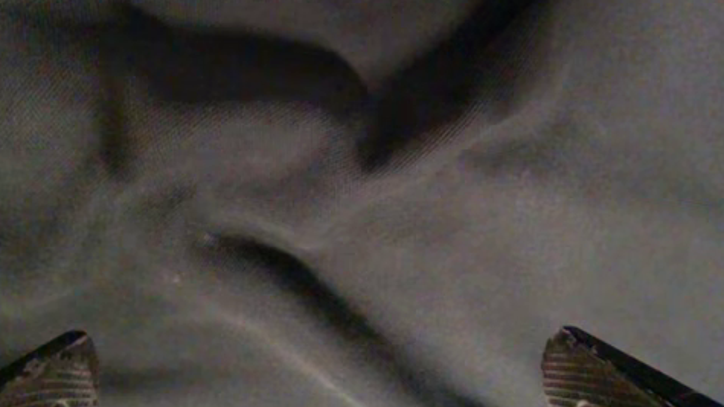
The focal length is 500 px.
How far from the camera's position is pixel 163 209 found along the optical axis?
148 mm

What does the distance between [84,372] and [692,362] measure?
231 millimetres

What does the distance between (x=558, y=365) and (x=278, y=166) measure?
90mm

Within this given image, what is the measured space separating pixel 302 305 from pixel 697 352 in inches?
6.58

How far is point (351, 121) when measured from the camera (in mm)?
146

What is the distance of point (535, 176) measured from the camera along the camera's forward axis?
0.17 m

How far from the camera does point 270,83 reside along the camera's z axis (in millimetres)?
136

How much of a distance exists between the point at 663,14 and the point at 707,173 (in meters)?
0.06

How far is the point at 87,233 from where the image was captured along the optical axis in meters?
0.15

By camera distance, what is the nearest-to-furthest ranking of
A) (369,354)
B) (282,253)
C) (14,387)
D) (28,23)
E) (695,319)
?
(14,387) < (28,23) < (282,253) < (369,354) < (695,319)

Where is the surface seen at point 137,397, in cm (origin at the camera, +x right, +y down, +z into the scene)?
(-8.1, 7.0, 17.5)

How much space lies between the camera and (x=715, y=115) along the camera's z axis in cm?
16.9

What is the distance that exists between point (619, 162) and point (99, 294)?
177 mm

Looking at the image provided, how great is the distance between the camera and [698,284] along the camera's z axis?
0.20 metres

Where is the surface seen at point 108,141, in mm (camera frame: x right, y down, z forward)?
(-72, -18, 135)

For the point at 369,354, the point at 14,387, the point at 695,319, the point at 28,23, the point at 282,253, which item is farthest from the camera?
the point at 695,319

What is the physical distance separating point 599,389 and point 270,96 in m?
0.10

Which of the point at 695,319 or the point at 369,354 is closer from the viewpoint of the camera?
the point at 369,354

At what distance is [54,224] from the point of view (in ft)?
0.47

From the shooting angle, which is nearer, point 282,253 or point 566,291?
point 282,253

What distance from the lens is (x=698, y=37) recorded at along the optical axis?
6.15 inches

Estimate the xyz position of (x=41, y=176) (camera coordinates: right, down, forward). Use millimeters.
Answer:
(-93, -8, 135)

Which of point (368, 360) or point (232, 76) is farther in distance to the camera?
point (368, 360)
